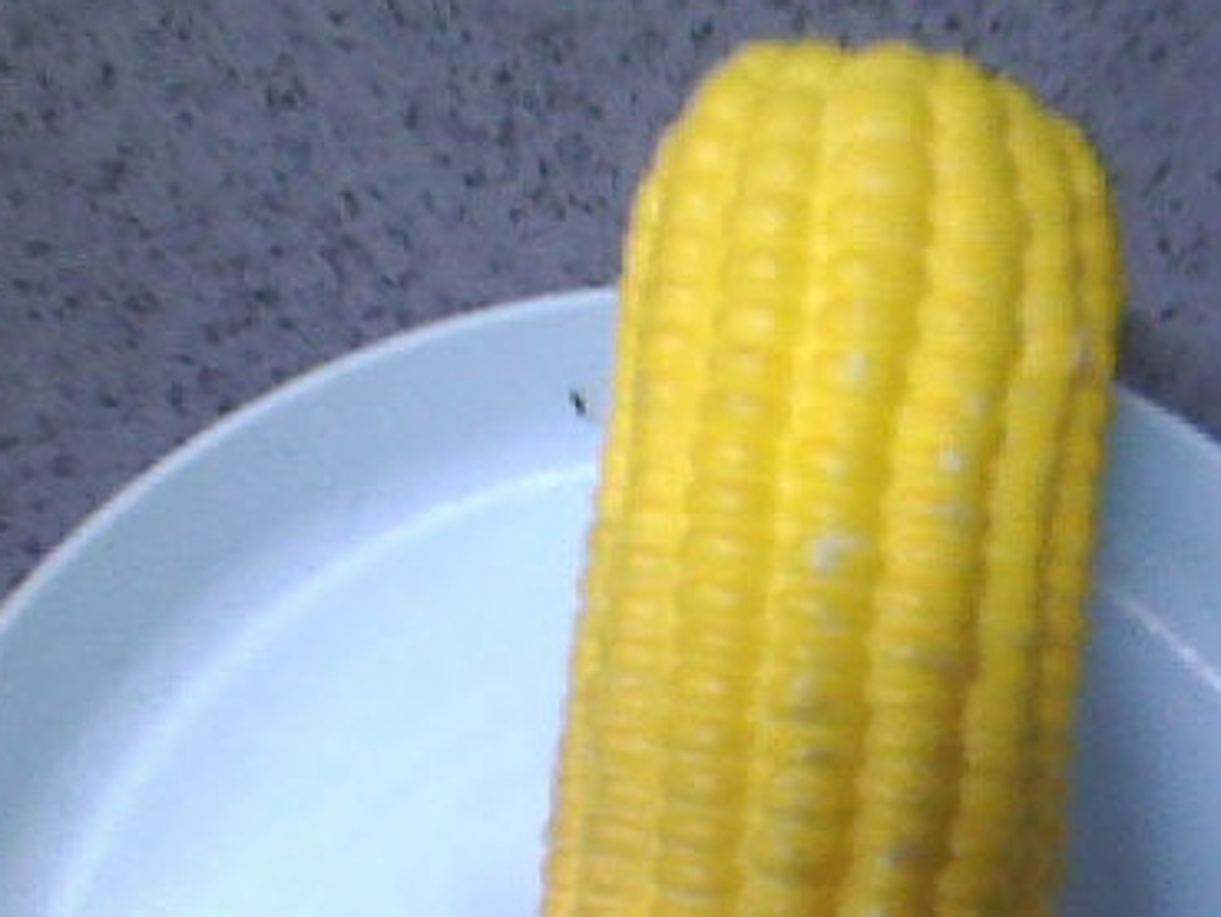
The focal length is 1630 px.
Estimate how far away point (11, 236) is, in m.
0.222
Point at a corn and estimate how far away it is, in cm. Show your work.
Pixel: (832, 620)
Endpoints: (567, 726), (1063, 784)
Span in the image = sqrt((1063 - 567)^2 + (784 - 726)^2) = 499 px
Real span: about 4.4 cm
Distance = focal length * real span / span in the image = 1630 * 4.4 / 499 = 14.4 cm
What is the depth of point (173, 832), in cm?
18.9
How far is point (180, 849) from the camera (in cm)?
18.9
